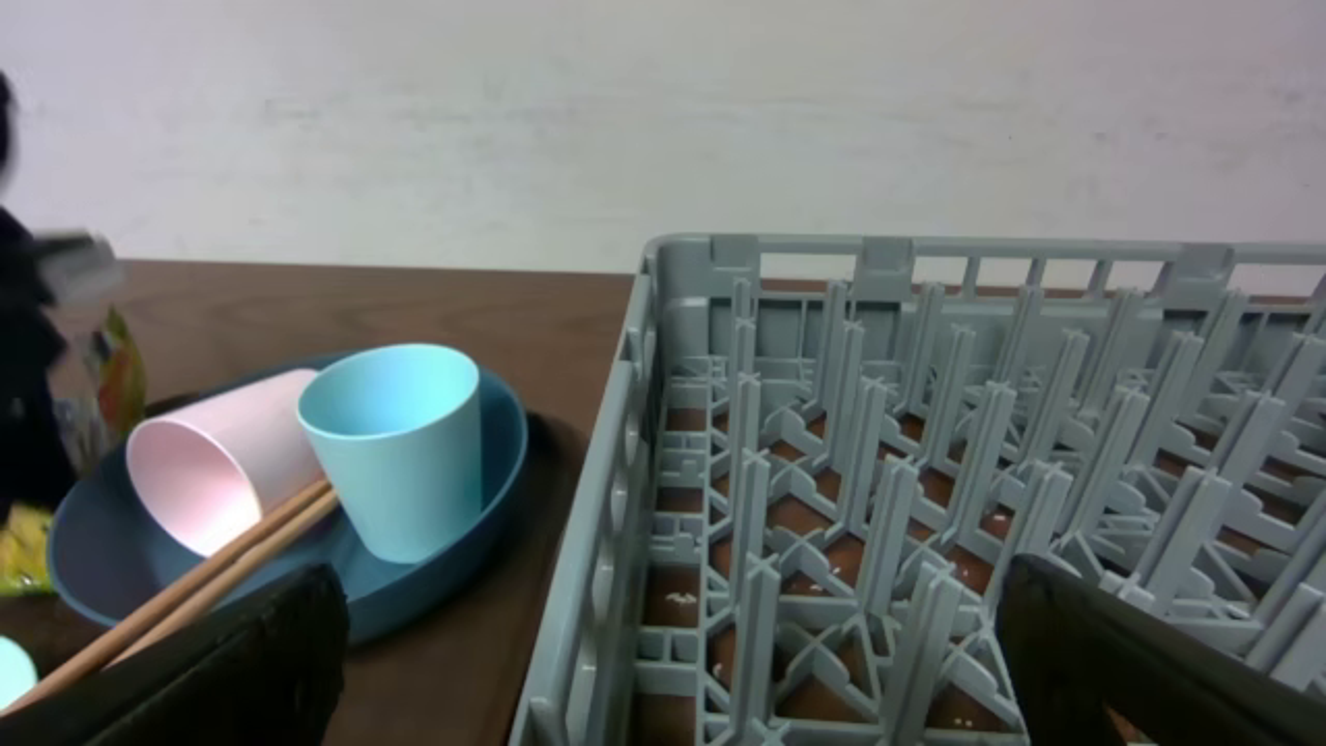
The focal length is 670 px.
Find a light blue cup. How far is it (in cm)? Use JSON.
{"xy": [388, 405], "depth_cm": 31.6}
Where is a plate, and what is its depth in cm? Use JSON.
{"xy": [117, 558], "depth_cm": 29.3}
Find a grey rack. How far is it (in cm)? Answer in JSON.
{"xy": [854, 452], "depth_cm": 30.1}
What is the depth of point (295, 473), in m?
0.311
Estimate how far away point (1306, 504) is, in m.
0.322
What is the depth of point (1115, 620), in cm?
7.3
